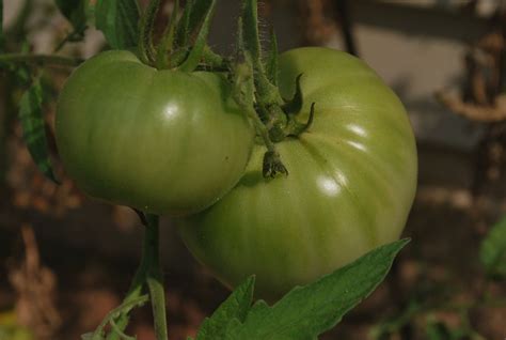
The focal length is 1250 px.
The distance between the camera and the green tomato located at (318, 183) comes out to 419 mm.
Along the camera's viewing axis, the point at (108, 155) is 385 mm out.
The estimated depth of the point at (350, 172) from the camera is 426 mm.
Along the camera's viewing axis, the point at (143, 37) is 400 mm out.
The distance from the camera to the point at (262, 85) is 408 mm.
